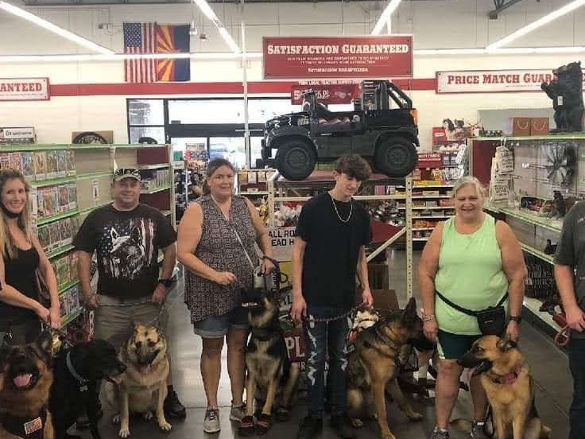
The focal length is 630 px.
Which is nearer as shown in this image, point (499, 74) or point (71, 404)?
point (71, 404)

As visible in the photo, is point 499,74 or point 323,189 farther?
point 499,74

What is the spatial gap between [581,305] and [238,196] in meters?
2.25

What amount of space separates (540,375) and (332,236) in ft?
8.31

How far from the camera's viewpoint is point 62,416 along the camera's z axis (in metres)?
3.74

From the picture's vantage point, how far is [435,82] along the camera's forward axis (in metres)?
16.5

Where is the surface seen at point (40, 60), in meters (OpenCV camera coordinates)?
(-6.71, -4.25, 17.29)

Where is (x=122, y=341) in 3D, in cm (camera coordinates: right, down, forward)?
(-114, 82, 429)

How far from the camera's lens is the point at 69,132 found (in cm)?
1799

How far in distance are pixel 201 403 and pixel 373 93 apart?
14.1ft

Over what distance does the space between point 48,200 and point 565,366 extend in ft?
15.2

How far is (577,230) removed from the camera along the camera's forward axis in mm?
3105

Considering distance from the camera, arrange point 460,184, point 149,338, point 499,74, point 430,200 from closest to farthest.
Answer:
point 460,184, point 149,338, point 430,200, point 499,74

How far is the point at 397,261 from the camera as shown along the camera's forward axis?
37.1 feet

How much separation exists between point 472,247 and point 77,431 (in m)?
2.93

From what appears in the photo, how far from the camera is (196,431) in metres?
4.29

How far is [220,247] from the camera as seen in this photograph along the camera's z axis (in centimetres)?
399

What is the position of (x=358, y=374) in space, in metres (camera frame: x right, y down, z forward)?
(0.45, 1.06, 4.24)

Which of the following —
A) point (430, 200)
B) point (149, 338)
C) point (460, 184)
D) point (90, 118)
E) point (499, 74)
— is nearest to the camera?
point (460, 184)

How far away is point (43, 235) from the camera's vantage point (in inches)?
205

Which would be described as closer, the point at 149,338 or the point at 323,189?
the point at 149,338

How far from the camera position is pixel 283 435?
4.16 meters

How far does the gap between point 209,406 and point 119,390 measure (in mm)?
603
